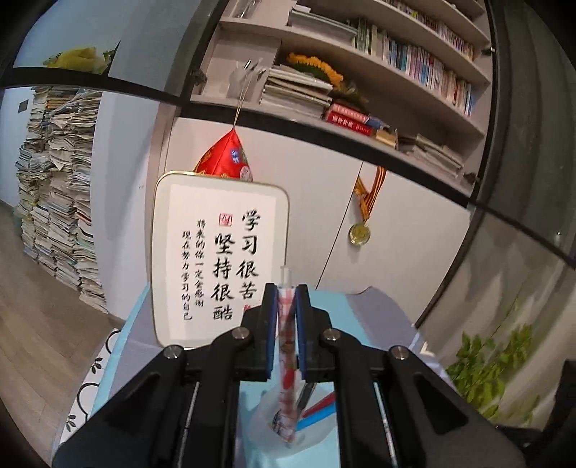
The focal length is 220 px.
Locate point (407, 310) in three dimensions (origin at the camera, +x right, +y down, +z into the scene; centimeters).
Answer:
(49.5, 31.3, 78.7)

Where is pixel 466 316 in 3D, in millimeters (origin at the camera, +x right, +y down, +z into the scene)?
(724, 335, 638)

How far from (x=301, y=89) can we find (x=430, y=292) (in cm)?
88.6

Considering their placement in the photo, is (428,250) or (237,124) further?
(428,250)

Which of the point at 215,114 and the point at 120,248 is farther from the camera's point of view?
the point at 120,248

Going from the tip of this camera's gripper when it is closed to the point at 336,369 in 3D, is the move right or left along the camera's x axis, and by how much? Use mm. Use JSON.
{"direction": "right", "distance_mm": 17}

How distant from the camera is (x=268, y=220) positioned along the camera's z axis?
0.315 metres

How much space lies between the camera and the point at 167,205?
246 millimetres

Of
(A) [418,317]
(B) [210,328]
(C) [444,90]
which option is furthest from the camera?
(A) [418,317]

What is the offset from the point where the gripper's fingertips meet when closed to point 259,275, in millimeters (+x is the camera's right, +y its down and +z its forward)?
(-42, 24, 180)

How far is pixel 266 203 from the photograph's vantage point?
0.312 m

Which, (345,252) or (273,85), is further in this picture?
(345,252)

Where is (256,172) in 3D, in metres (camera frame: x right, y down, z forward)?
(-0.081, -0.158, 0.540)

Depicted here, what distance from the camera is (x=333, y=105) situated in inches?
19.80

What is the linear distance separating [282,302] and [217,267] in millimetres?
188

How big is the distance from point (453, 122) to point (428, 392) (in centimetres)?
96.0

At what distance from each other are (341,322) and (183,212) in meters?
0.352

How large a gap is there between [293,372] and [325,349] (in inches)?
2.04

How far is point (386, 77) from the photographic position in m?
0.524

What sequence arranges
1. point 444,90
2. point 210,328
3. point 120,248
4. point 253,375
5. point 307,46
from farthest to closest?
point 444,90 → point 120,248 → point 307,46 → point 210,328 → point 253,375

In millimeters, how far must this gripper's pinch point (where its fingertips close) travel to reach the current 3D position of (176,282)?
192

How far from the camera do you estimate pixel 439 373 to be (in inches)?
11.81

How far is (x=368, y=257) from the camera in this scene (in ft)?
2.184

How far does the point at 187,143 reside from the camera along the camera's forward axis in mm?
494

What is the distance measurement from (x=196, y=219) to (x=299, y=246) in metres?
0.402

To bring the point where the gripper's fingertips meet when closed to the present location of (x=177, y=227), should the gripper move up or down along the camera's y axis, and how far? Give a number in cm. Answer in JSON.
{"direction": "up", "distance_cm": 4.5}

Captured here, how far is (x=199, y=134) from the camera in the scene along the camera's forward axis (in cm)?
48.9
